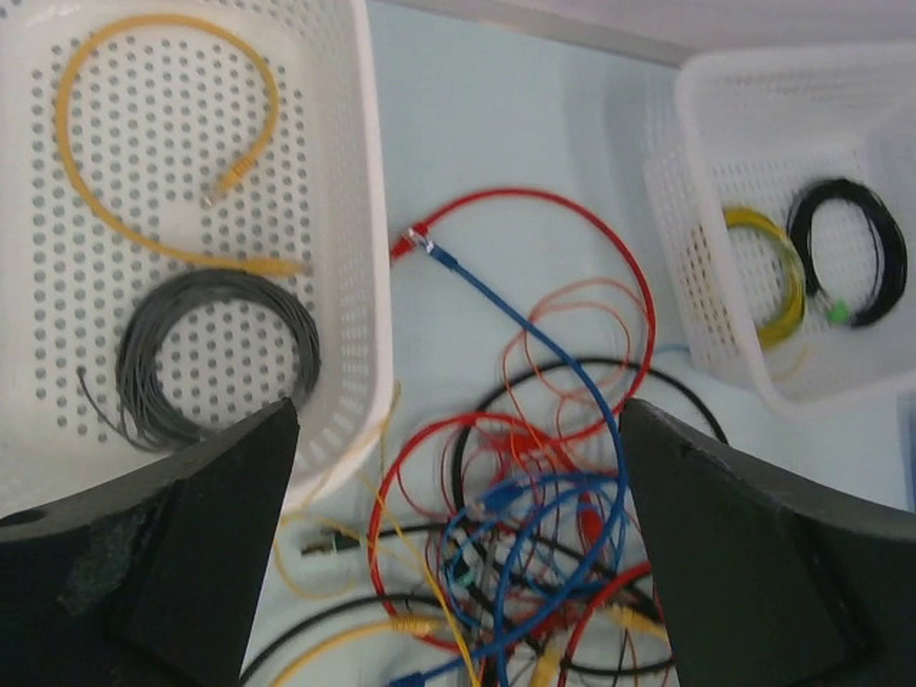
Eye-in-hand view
Suppose the black coil at pixel (x=161, y=425) stays put and the gripper edges left from the camera's view. Does the gap between them shrink? Answer: yes
Want the black coil at pixel (x=161, y=425) closer to the image centre? Push it from which side, right or left? Answer: left
